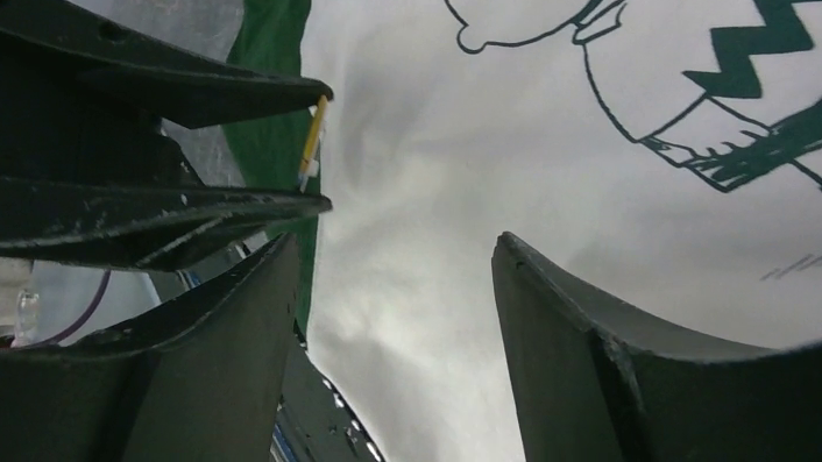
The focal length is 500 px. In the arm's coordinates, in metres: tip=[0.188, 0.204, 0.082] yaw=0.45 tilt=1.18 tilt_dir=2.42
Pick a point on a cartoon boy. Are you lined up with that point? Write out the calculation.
Cartoon boy: at (727, 13)
Going straight down, the gripper lands at: (506, 243)
Error right in the picture ≈ 0.076 m
Error up in the picture ≈ 0.071 m
Picture right, in the arm's axes = (cos(yaw), sin(yaw)) = (cos(0.45), sin(0.45)) = (0.900, 0.435)
Picture up, in the arm's axes = (-sin(yaw), cos(yaw)) = (-0.435, 0.900)
Move = error right * picture right + error up * picture up = 0.076 * (0.900, 0.435) + 0.071 * (-0.435, 0.900) = (0.038, 0.097) m
Goal = tip + move = (0.188, 0.204) + (0.038, 0.097) = (0.226, 0.301) m
Distance to move = sqrt(0.038^2 + 0.097^2) = 0.104 m
Lined up (within 0.02 m)? 0.104 >= 0.02, so no
